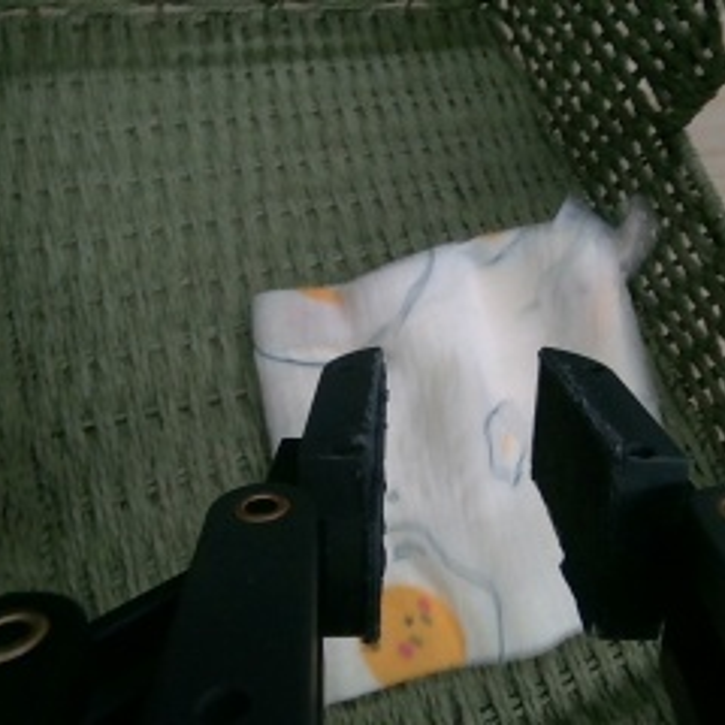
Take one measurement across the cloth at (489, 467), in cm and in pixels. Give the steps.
Real size: about 14.9 cm
Opposite edges: (441, 244), (531, 655)
Size in the image = sqrt((531 - 441)^2 + (655 - 244)^2) = 421 px
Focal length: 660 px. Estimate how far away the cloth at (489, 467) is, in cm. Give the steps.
Distance from the camera = focal length * real size / size in the image = 660 * 14.9 / 421 = 23.4 cm
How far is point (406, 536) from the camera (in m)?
0.225
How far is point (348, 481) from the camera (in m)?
0.079
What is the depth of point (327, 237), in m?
0.281
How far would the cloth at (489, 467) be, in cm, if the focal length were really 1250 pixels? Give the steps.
Distance from the camera = focal length * real size / size in the image = 1250 * 14.9 / 421 = 44.2 cm
